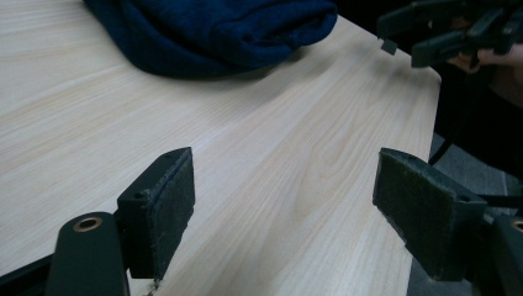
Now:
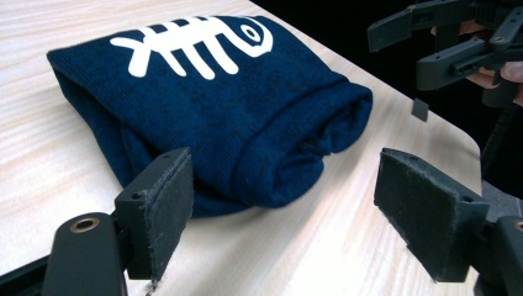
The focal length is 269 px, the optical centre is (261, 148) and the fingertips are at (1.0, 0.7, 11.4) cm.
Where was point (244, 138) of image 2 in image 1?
[222, 16]
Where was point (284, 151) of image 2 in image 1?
[255, 33]
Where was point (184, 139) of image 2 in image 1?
[174, 10]
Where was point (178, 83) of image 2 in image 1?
out of view
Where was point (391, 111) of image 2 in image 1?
[360, 47]
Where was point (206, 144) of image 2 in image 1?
[189, 14]
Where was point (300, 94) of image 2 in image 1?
[273, 1]
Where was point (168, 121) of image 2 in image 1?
out of view
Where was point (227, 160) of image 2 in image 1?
[207, 22]
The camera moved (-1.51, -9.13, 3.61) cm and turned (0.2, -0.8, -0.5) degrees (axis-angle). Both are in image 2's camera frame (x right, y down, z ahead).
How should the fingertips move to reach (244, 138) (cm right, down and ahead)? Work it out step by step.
Match in image 1: (222, 16)
Lens distortion: small
Without the rotation = (222, 16) rotated by (-0.2, 0.8, 0.5) degrees = (227, 17)
Disparity in y = 17 - 138 = -121 px
Pixels from centre = 17 - 148 = -131 px
Depth = (focal length * move down - pixels from centre * move ahead) / disparity = (269 * (-9.13) - (-131) * 3.61) / (-121) = (-2455.97 - (-472.91)) / (-121) = -1983.06 / (-121) = 16.4 cm
Right of the camera = (x - centre x) * depth / focal length = (244 - 261) * 16.4 / 269 = -1.0 cm
Down from the camera = (y - centre y) * depth / focal length = (138 - 148) * 16.4 / 269 = -0.6 cm
From the fingertips = (right, down, depth) - fingertips = (-1.0, -0.6, 16.4) - (1.0, 0.7, 11.4) = (-2.0, -1.3, 5.0) cm
Between the fingers? no
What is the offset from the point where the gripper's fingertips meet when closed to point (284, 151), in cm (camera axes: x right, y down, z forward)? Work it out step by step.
Match in image 1: (255, 33)
Lens distortion: small
Without the rotation = (255, 33) rotated by (-0.2, 0.8, 0.5) degrees = (260, 34)
Disparity in y = 34 - 151 = -117 px
Pixels from centre = 34 - 148 = -114 px
Depth = (focal length * move down - pixels from centre * move ahead) / disparity = (269 * (-9.13) - (-114) * 3.61) / (-117) = (-2455.97 - (-411.54)) / (-117) = -2044.43 / (-117) = 17.5 cm
Right of the camera = (x - centre x) * depth / focal length = (284 - 261) * 17.5 / 269 = 1.5 cm
Down from the camera = (y - centre y) * depth / focal length = (151 - 148) * 17.5 / 269 = 0.2 cm
From the fingertips = (right, down, depth) - fingertips = (1.5, 0.2, 17.5) - (1.0, 0.7, 11.4) = (0.5, -0.5, 6.1) cm
Between the fingers? no
